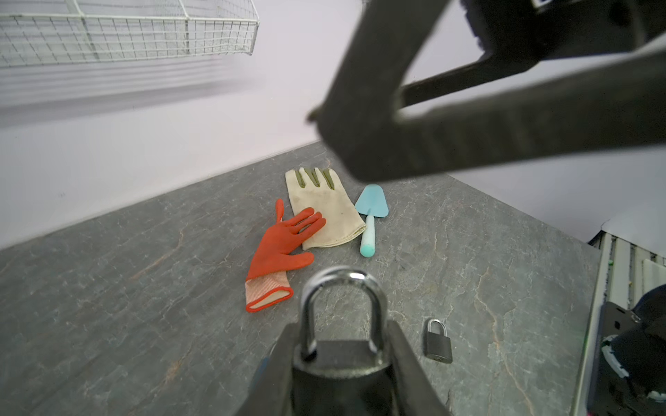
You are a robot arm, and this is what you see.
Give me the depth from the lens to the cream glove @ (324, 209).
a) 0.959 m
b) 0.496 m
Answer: b)
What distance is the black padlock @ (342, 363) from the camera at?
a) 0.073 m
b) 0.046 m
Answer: a)
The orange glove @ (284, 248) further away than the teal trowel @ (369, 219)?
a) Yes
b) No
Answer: b)
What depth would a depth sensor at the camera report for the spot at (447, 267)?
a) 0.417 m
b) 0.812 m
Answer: a)
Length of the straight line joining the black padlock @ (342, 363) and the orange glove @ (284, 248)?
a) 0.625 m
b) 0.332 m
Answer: b)
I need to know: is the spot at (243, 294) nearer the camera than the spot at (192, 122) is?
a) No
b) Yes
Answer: b)
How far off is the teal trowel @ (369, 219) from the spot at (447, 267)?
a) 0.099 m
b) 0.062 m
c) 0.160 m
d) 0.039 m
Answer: c)
